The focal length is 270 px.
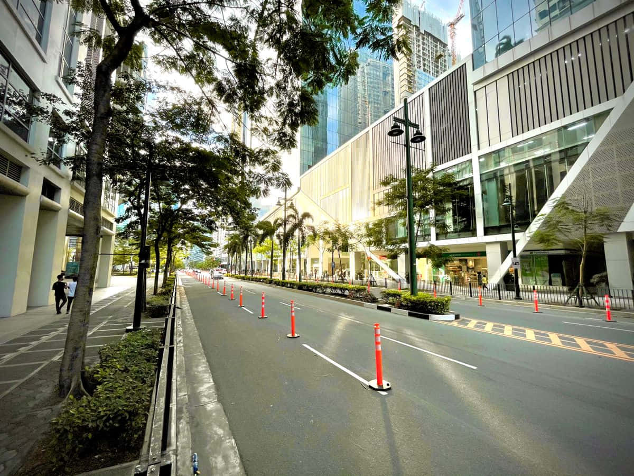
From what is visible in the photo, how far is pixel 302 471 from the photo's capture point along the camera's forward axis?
9.57 feet

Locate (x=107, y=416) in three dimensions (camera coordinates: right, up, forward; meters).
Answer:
(-2.29, -1.95, 2.97)

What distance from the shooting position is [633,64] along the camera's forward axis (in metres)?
18.9

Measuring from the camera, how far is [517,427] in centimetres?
370

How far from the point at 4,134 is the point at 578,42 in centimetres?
3598

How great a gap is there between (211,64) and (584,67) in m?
29.1

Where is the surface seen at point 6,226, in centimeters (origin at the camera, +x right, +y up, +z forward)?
(-1207, 44, 1054)

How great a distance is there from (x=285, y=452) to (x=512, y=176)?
30446mm

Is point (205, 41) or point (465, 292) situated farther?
point (465, 292)

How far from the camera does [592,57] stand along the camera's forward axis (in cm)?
2086

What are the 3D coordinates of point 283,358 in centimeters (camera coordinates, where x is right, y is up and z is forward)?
(-79, -287, 646)

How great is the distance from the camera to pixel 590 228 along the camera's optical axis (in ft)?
60.9

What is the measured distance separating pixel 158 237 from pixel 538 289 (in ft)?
96.5

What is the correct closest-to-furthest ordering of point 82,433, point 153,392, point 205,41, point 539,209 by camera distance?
1. point 82,433
2. point 153,392
3. point 205,41
4. point 539,209

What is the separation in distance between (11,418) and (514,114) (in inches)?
1360

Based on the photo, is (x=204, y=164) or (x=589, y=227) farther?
(x=589, y=227)

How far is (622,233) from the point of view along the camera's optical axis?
1881cm

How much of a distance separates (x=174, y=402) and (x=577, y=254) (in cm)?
3220

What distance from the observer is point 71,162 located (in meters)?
9.46

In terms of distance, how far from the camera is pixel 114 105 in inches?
420

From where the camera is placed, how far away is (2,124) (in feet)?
29.8

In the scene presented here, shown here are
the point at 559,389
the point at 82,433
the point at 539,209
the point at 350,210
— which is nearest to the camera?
the point at 82,433

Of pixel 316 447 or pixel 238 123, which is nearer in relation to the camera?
pixel 316 447
